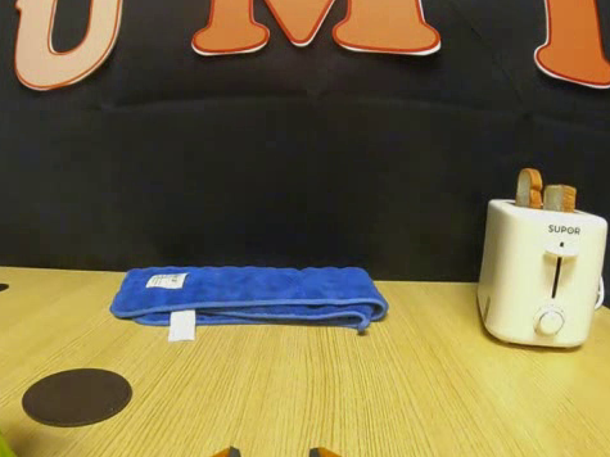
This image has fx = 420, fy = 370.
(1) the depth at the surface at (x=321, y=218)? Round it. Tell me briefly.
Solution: The surface at (x=321, y=218) is at a depth of 27 inches.
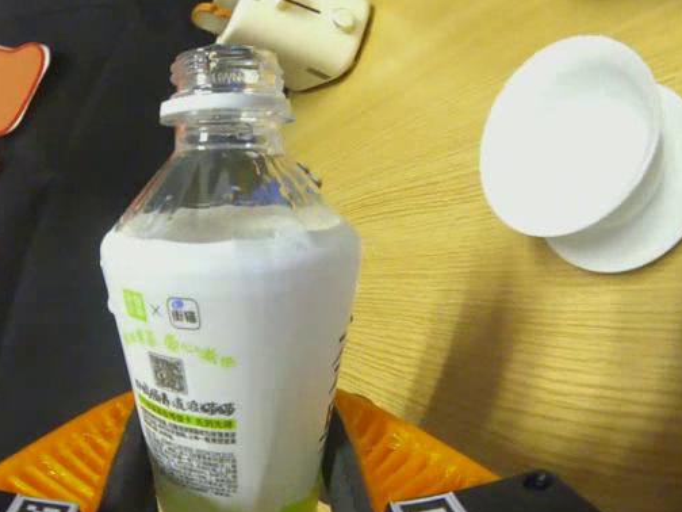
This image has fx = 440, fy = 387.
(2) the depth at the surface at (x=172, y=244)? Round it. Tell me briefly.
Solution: The surface at (x=172, y=244) is at a depth of 3 inches.
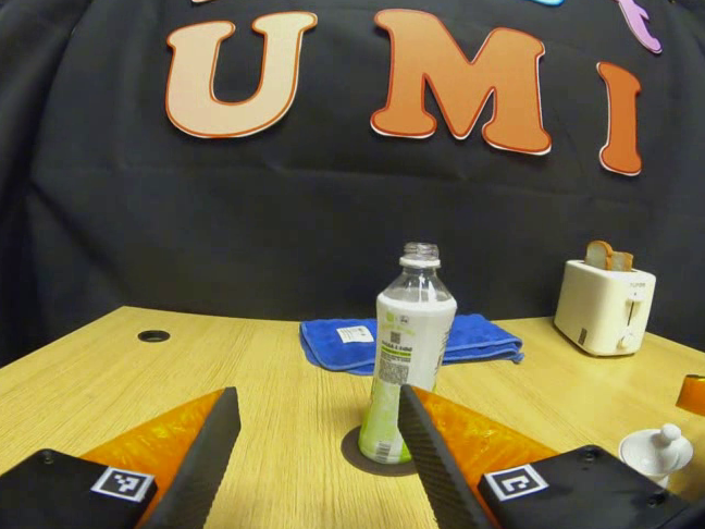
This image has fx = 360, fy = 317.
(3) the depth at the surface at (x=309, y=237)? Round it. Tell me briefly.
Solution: The surface at (x=309, y=237) is at a depth of 11 inches.
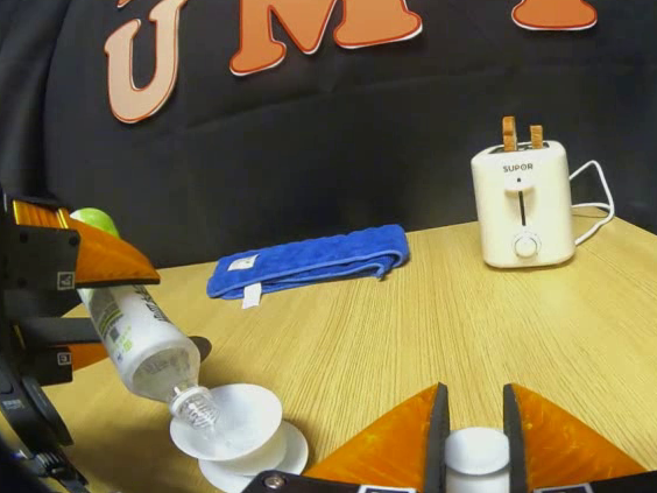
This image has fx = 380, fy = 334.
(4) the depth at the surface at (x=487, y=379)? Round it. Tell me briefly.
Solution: The surface at (x=487, y=379) is at a depth of 10 inches.
